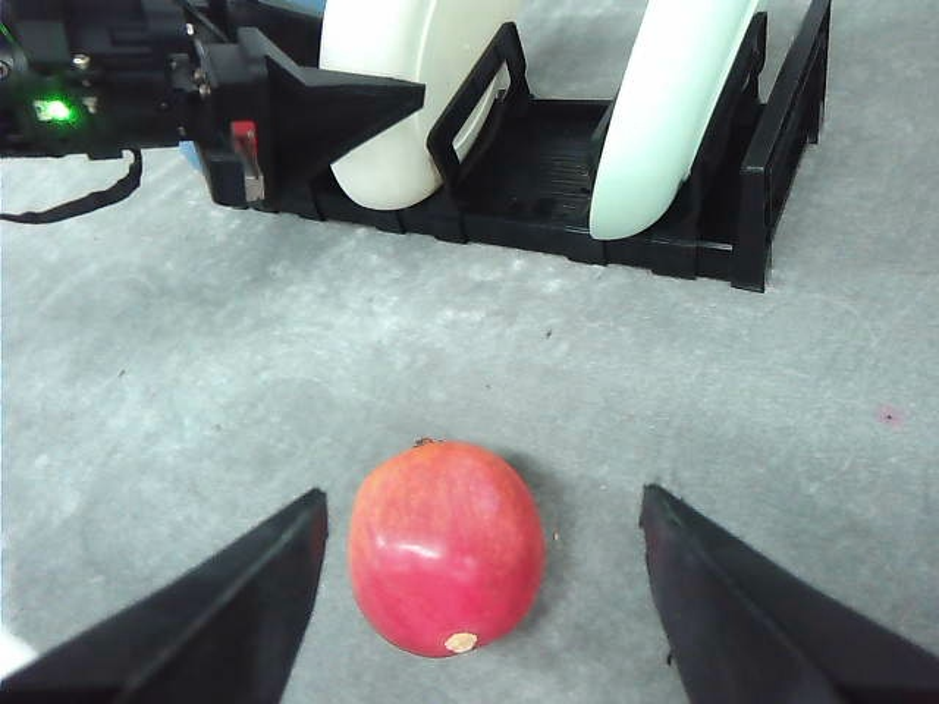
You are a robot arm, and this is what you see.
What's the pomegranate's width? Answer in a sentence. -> The real-world width of the pomegranate is close to 7.4 centimetres.
